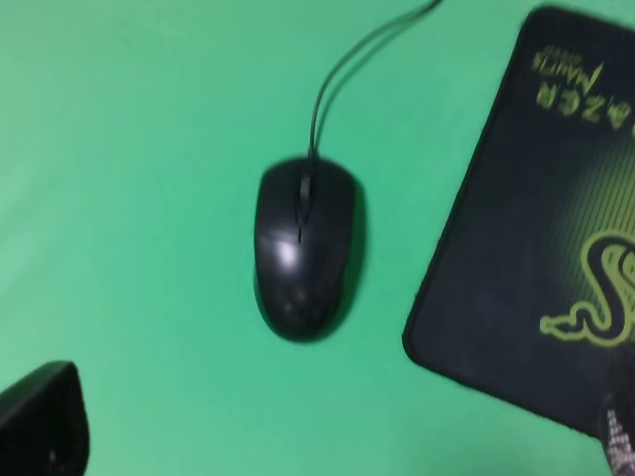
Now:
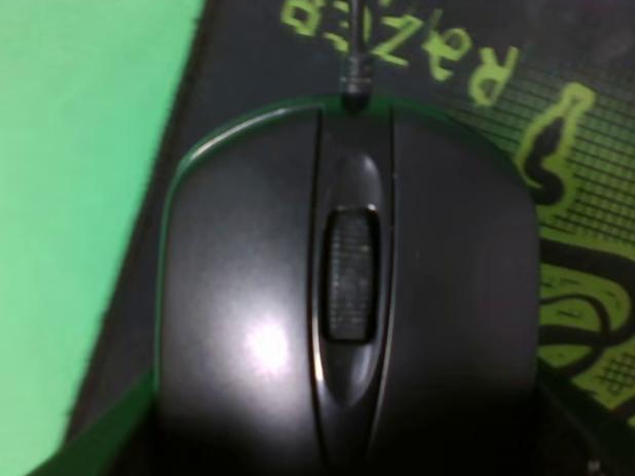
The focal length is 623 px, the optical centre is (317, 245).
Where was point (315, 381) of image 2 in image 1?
moved
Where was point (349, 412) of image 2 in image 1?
moved
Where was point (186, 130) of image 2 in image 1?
[491, 151]
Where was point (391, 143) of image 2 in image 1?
moved
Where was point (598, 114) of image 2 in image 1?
out of view
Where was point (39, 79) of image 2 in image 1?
[421, 127]
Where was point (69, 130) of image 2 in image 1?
[432, 150]
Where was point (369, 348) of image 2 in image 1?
moved
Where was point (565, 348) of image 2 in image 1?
out of view
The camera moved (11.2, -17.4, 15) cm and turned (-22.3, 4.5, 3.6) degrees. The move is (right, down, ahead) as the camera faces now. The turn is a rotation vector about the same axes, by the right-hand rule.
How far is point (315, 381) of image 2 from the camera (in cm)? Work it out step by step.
In image 1: it moved, so can't triangulate
Depth by eye ≈ 8.4 cm
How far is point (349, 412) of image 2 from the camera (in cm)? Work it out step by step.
In image 1: it moved, so can't triangulate
Depth by eye ≈ 8.3 cm
